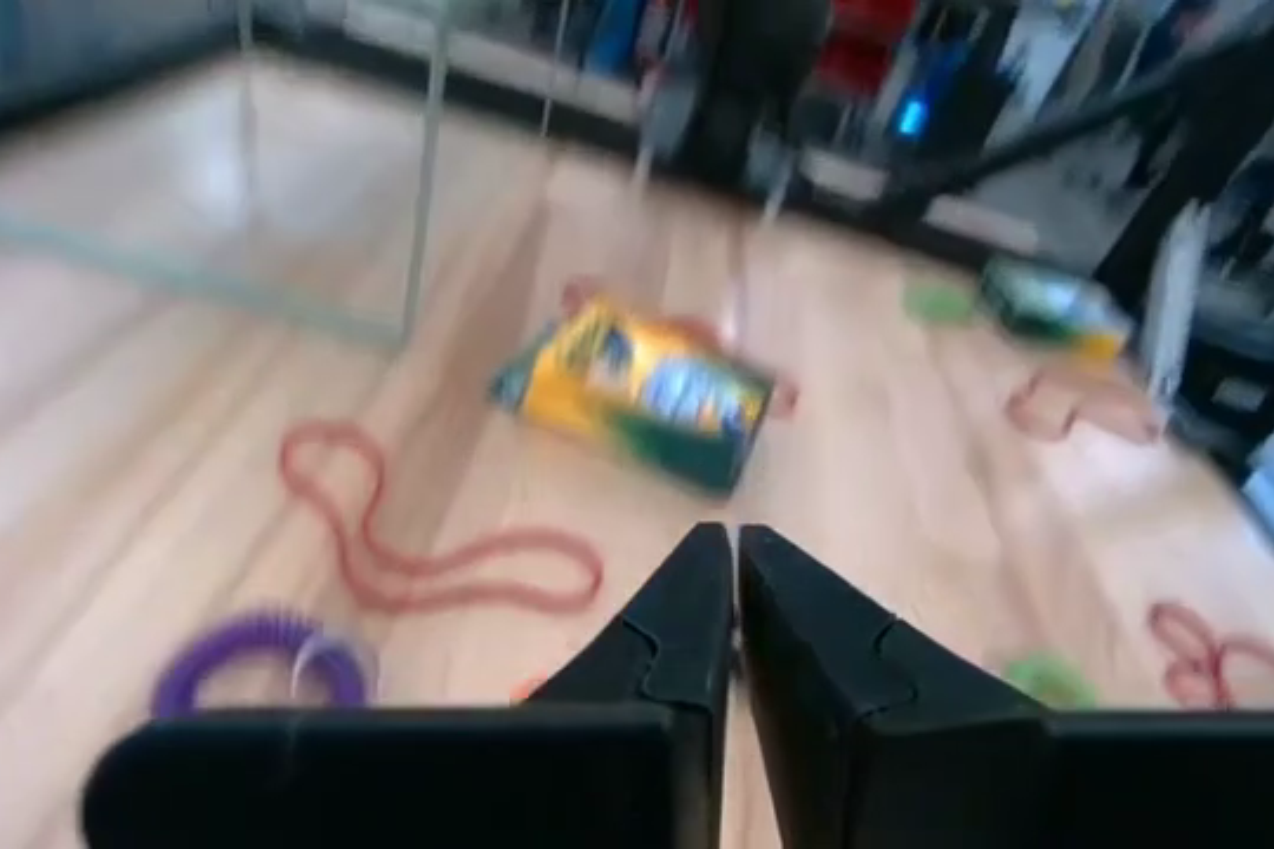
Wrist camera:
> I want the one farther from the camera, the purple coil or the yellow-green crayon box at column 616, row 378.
the yellow-green crayon box
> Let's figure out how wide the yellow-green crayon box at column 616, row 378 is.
10.5 cm
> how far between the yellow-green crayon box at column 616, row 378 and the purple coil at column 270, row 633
16.9 cm
